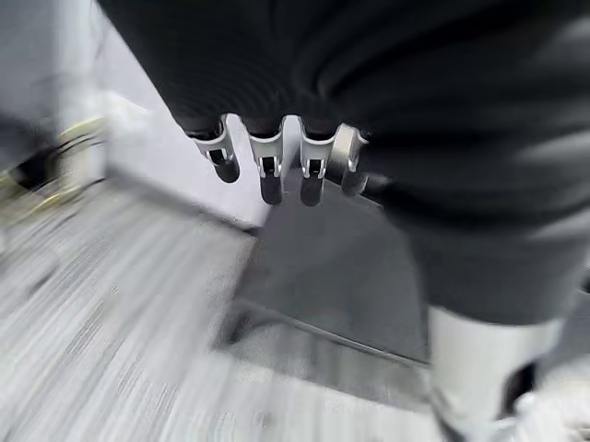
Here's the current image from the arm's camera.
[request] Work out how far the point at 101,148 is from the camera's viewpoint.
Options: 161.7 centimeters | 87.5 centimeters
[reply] 87.5 centimeters
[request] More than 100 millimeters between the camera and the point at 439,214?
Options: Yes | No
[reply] No
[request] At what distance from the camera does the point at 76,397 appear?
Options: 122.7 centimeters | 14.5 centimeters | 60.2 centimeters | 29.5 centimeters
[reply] 60.2 centimeters
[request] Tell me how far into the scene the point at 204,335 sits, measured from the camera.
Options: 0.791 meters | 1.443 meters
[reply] 0.791 meters
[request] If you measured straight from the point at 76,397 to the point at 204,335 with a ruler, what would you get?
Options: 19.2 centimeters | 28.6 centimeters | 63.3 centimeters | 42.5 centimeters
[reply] 28.6 centimeters
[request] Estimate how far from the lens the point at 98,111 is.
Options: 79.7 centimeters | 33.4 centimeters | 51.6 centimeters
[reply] 79.7 centimeters
